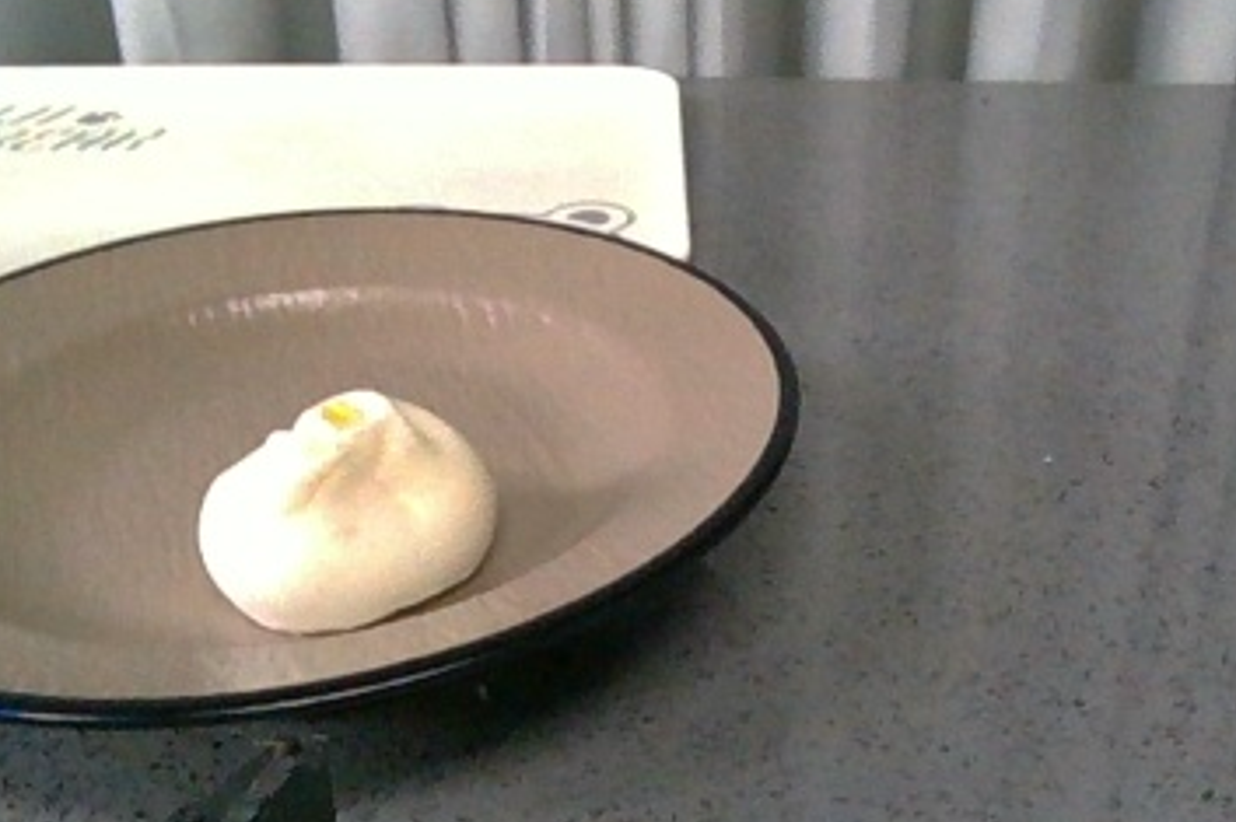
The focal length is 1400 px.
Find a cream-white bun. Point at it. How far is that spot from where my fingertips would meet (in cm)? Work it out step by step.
Where the fingertips would meet: pixel (860, 778), depth: about 10.0 cm
Cream-white bun: pixel (355, 515), depth: about 25.9 cm
Forward = object depth - fingertip depth = 25.9 - 10.0 = 15.9 cm
Right of the fingertips: about -8.1 cm
Down from the fingertips: about -1.3 cm
Total distance = sqrt(forward^2 + right^2 + down^2) = sqrt(15.9^2 + (-8.1)^2 + (-1.3)^2) = 17.9 cm
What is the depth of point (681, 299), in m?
0.359
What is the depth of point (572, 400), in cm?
35.1
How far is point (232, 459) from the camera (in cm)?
33.7
